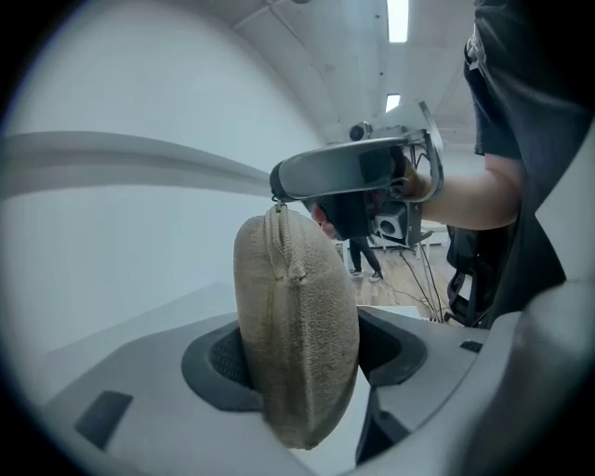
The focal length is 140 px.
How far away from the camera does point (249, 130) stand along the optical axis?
947mm

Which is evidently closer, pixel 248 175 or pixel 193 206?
pixel 193 206

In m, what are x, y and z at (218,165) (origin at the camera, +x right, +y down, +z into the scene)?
(-0.575, -0.510, 0.840)

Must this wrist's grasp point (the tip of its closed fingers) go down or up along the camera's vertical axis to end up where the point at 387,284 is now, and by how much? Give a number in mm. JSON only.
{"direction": "down", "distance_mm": 694}

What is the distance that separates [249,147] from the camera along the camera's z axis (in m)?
0.956

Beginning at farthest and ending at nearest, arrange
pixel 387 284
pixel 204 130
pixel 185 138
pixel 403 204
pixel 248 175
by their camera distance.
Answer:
pixel 387 284 → pixel 248 175 → pixel 204 130 → pixel 185 138 → pixel 403 204

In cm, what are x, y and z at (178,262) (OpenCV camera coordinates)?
(-66.7, 13.0, 61.5)

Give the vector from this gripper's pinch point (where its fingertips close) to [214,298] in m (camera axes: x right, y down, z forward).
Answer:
(-0.434, 0.243, 0.487)

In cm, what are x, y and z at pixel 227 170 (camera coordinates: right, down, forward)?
(-56.3, -52.1, 94.2)

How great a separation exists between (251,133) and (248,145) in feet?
0.464

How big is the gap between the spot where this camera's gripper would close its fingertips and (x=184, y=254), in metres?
0.855

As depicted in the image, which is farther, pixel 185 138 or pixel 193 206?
pixel 193 206

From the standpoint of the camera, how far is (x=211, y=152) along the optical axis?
66.4cm

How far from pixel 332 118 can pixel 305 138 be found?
51.92 inches

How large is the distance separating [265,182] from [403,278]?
8.427ft

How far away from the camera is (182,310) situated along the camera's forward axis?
47.5 centimetres

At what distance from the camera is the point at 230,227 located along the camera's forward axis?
96.6 centimetres

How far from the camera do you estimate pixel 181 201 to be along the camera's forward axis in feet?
2.124

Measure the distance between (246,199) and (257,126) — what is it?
0.672m

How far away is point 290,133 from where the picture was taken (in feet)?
5.329

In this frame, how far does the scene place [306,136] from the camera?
218.9 centimetres

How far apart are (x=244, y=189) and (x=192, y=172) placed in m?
0.463

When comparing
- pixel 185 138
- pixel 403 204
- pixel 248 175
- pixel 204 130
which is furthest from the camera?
pixel 248 175

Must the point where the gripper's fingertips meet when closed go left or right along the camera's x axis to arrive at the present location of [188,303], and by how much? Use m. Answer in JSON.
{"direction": "left", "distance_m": 0.555}

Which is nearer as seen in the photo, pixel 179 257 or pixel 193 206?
pixel 179 257

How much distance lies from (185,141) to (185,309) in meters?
0.819

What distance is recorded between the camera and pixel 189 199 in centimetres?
68.9
